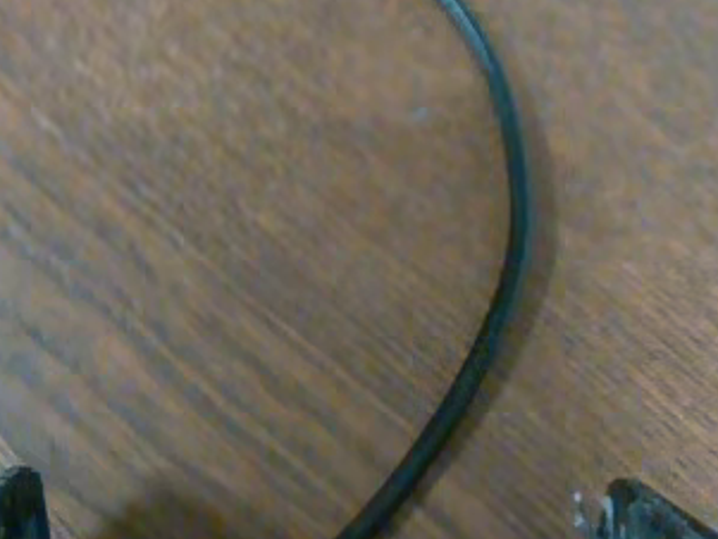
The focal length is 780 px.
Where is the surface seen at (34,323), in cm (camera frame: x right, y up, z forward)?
(-4.8, -0.8, 11.3)

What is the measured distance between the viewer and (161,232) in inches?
4.71

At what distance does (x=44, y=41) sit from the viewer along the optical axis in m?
0.13

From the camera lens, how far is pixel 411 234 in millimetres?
124

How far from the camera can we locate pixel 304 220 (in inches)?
4.84

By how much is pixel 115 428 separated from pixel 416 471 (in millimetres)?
43

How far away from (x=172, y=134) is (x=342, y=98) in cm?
2.9

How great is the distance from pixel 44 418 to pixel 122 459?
0.01m

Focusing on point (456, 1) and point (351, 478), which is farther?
point (456, 1)

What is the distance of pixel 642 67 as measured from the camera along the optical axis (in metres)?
0.14

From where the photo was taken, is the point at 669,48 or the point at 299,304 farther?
the point at 669,48

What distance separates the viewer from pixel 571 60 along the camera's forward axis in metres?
0.14

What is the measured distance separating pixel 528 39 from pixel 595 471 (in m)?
0.07

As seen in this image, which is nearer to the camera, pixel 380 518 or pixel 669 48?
pixel 380 518

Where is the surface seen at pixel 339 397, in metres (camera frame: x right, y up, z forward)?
(-0.003, -0.019, 0.115)

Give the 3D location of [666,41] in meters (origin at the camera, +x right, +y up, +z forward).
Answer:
(0.057, 0.042, 0.142)

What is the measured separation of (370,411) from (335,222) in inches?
1.18

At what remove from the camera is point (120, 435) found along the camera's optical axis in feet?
0.36

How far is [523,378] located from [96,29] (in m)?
0.09

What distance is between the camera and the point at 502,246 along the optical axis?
0.412ft

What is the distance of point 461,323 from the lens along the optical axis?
4.75 inches
